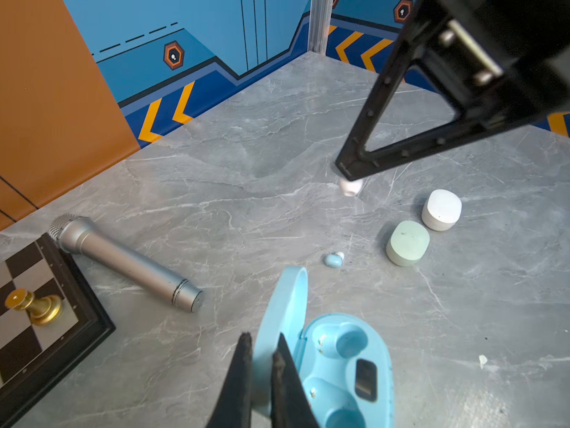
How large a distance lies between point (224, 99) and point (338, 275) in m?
0.492

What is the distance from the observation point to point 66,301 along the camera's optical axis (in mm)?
247

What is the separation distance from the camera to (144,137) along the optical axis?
47.4 centimetres

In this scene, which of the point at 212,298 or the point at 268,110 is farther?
the point at 268,110

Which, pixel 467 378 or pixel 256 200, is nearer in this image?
pixel 467 378

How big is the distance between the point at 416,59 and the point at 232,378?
5.40 inches

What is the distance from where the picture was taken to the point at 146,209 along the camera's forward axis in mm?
369

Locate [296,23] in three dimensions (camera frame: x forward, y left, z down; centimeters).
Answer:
(65.5, -2.7, -48.9)

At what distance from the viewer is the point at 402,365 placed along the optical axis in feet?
0.878

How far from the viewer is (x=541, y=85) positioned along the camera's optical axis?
9.3cm

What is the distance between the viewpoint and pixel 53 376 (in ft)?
0.761

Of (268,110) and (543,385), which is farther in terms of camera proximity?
(268,110)

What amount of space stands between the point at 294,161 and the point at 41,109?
1.326 feet

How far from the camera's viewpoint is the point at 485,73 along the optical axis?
10.0cm

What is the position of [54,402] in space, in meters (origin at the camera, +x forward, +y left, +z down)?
(0.228, 0.238, 0.182)

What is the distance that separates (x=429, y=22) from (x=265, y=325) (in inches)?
5.05

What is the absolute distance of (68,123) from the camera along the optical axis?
14.19 inches
